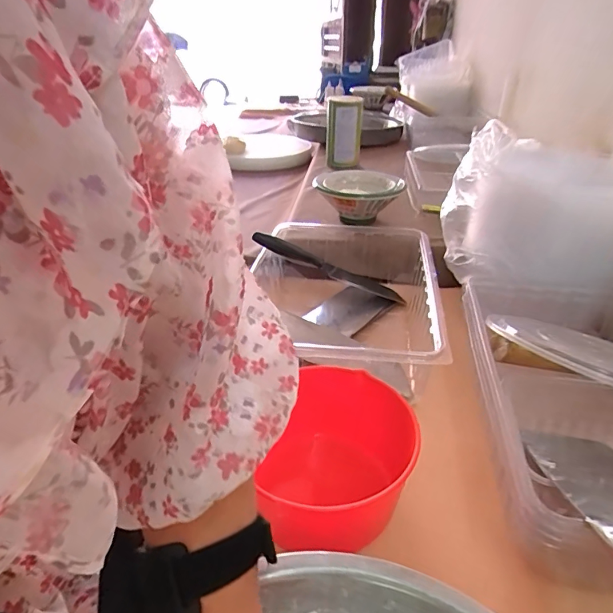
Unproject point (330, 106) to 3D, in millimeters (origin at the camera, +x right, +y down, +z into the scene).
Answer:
(65, -550, 1249)

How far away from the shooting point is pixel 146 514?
20.9 centimetres

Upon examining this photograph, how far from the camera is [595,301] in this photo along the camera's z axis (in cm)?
62.9

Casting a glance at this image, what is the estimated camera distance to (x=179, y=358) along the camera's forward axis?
218 millimetres

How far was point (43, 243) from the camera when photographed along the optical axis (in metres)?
0.12

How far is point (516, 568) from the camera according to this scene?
0.40m

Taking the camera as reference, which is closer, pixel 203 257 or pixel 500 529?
pixel 203 257

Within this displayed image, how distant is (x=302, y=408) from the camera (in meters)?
0.53

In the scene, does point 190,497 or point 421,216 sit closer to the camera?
point 190,497

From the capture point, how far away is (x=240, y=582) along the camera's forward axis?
0.23m

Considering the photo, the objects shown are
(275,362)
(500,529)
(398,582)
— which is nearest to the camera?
(275,362)

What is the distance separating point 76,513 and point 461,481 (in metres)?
0.44

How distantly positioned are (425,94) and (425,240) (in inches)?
52.04

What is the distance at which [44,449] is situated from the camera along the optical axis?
11.7 centimetres

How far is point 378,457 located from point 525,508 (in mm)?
179

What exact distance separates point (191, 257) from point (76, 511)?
4.29 inches

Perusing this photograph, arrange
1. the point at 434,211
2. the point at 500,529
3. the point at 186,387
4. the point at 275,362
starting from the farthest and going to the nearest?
the point at 434,211, the point at 500,529, the point at 275,362, the point at 186,387

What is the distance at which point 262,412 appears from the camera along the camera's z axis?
0.23 m

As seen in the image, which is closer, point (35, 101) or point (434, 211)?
point (35, 101)

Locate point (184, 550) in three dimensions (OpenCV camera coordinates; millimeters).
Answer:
(-60, 121, 224)

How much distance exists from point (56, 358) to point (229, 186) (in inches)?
3.90

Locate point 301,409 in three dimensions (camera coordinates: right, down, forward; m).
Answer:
(-0.006, 0.120, 0.529)

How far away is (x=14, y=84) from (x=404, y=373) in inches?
23.81
